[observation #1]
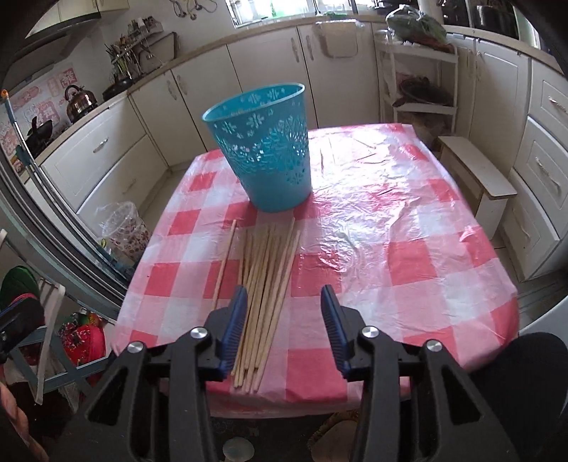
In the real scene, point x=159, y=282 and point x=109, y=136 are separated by 49 inches, point to point.
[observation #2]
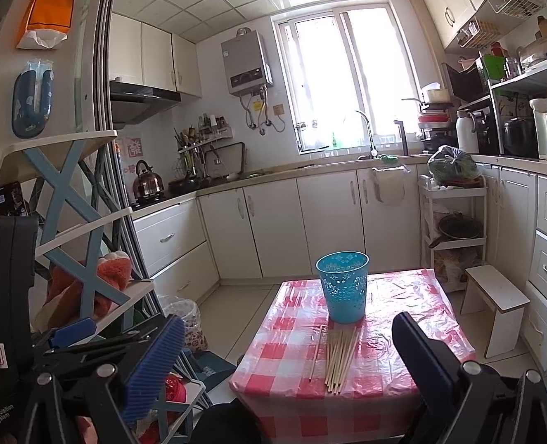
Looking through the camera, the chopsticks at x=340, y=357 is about 19 inches away.
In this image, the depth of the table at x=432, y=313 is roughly 21 inches.
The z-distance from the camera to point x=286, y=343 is 23 inches.
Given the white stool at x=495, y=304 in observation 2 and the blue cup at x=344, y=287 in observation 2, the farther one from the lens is the white stool.
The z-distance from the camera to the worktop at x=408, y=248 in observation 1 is 9 inches.
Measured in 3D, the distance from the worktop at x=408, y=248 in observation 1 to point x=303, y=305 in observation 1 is 5 inches.
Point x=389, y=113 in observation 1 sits 34 inches from the camera.
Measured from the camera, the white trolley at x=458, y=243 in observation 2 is 43 inches away.
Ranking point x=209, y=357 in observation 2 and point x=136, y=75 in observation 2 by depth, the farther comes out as point x=136, y=75 in observation 2.
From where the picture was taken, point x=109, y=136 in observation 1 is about 35 inches away.
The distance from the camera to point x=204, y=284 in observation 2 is 70 inches.
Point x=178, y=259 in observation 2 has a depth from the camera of 61 inches.
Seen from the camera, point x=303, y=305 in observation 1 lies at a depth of 8 inches.
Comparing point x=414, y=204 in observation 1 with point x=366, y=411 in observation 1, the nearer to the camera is point x=366, y=411 in observation 1.
